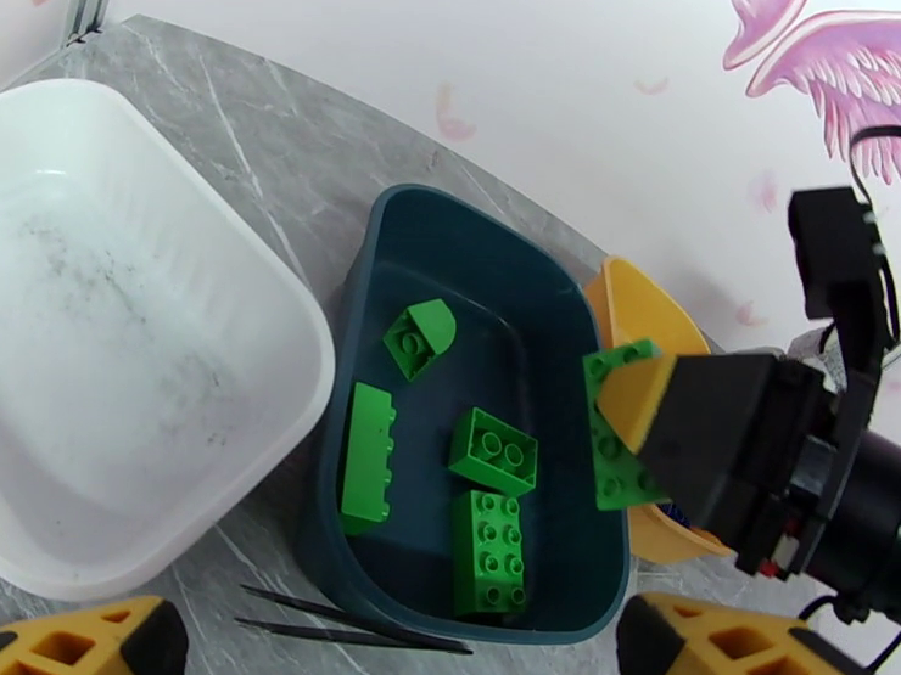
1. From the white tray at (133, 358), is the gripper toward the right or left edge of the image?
right
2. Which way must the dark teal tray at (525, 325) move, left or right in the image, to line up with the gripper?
left
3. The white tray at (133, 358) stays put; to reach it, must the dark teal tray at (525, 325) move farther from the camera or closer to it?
closer
